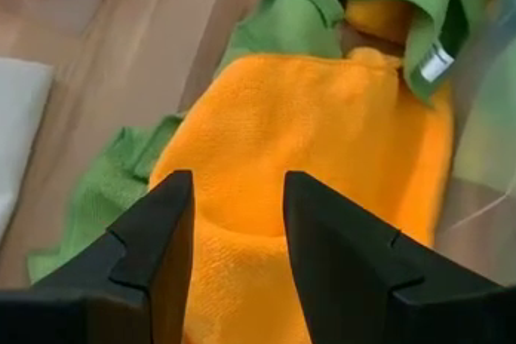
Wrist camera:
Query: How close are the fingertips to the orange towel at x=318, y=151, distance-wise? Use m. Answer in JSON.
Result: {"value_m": 0.186}
